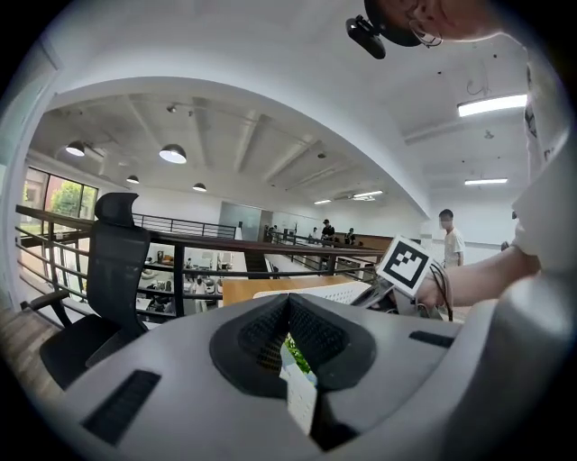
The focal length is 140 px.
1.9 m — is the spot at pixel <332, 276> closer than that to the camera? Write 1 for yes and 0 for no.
1
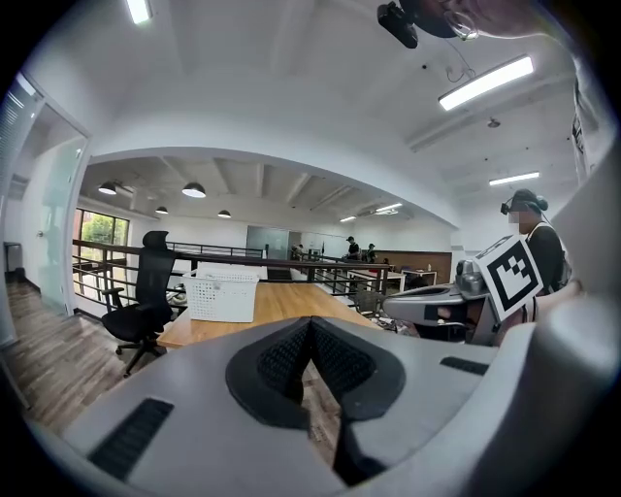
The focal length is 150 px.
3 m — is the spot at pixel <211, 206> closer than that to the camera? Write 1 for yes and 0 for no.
0
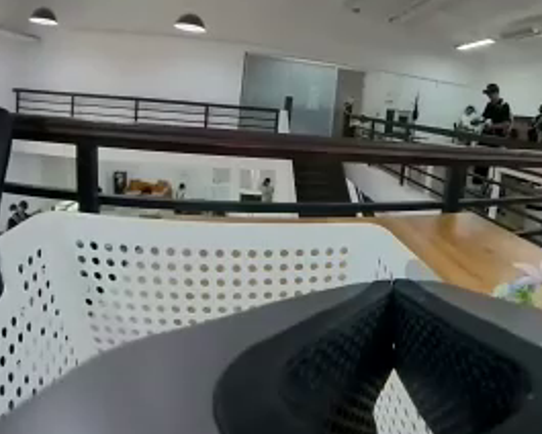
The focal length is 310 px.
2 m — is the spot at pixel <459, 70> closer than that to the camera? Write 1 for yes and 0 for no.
0
